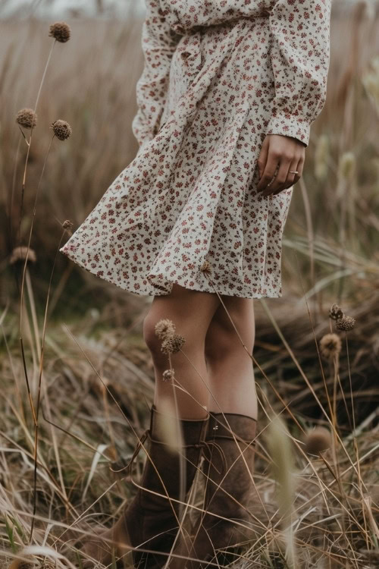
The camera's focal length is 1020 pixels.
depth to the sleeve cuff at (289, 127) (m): 2.29
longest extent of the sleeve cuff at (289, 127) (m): 0.10
